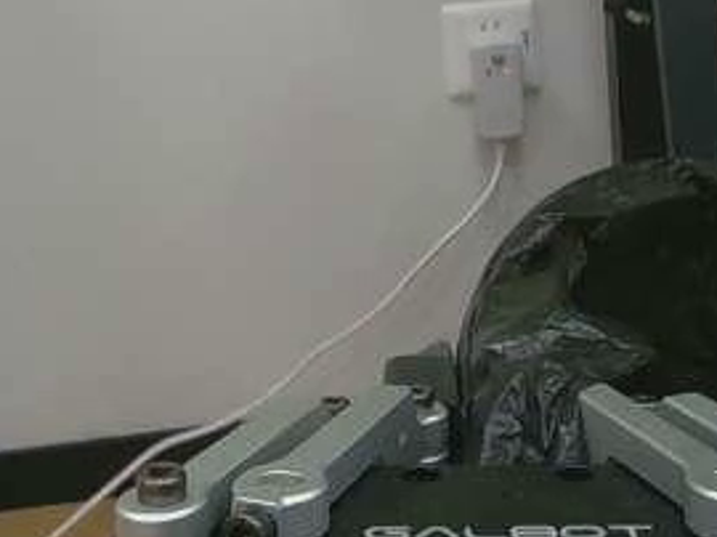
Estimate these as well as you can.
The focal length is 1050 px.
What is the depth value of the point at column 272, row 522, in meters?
The point at column 272, row 522 sits about 0.148 m away.

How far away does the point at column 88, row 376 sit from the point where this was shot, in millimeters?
The depth is 1015 mm.

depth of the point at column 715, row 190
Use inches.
It's roughly 11.0 in from the lens.

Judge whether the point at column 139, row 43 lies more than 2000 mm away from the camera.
Nope

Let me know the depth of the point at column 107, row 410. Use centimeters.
The point at column 107, row 410 sits about 102.6 cm away.

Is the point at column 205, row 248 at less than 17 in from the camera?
Nope

